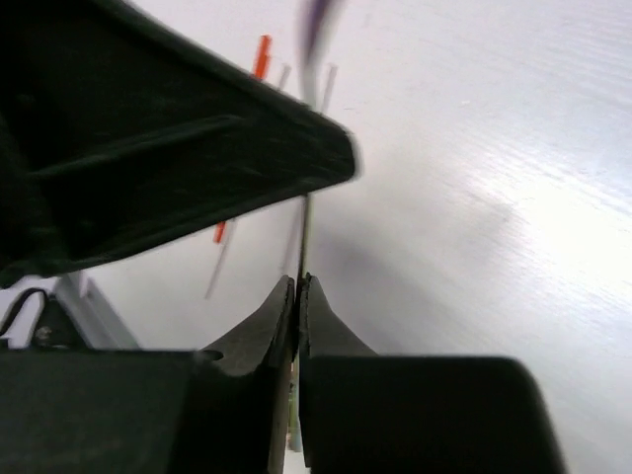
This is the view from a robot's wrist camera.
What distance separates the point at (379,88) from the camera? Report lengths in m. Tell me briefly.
Somewhere near 0.311 m.
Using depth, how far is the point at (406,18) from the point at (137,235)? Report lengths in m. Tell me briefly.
0.301 m or so.
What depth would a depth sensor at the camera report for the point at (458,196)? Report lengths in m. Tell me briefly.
Depth: 0.269 m.
